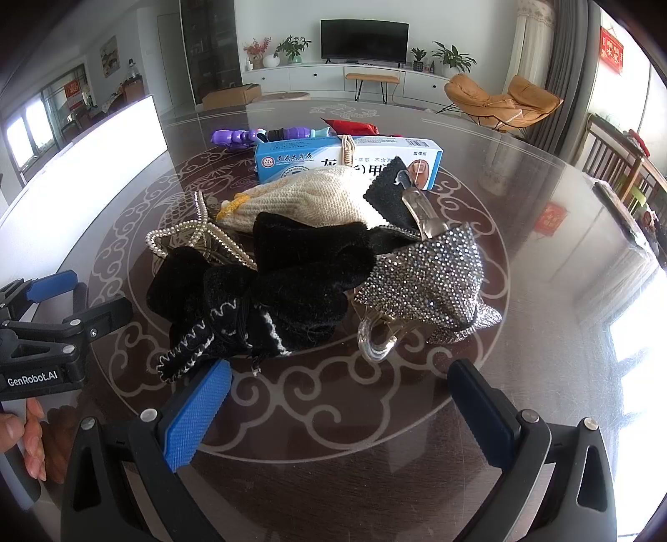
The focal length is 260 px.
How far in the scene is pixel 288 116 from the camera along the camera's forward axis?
330 millimetres

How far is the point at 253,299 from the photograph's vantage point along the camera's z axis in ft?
0.293

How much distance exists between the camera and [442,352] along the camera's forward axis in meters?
0.119

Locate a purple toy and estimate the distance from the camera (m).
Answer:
(250, 136), 0.216 m

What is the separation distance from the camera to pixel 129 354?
4.45 inches

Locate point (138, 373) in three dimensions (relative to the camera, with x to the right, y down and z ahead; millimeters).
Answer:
(-113, 50, 107)

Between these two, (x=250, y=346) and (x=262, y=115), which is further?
(x=262, y=115)

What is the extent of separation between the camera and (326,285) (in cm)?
8.4

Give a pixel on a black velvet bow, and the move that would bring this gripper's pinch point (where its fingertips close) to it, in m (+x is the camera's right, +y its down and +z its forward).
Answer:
(271, 284), offset (-0.024, -0.037, -0.041)

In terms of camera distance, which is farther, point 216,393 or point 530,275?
point 530,275

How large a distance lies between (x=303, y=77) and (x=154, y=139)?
8.752 ft

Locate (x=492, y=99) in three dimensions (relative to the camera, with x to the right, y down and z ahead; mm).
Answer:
(1146, -1378, 1254)

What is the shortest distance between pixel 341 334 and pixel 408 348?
0.113 feet

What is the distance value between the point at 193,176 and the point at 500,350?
310 millimetres

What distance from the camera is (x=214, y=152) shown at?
262 millimetres

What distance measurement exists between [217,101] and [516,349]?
3.182m

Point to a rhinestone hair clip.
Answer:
[434, 275]

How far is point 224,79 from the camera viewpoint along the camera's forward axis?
84.22 inches

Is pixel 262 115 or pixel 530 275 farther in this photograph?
pixel 262 115

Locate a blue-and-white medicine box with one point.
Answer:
(299, 154)

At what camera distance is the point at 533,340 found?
4.71 inches
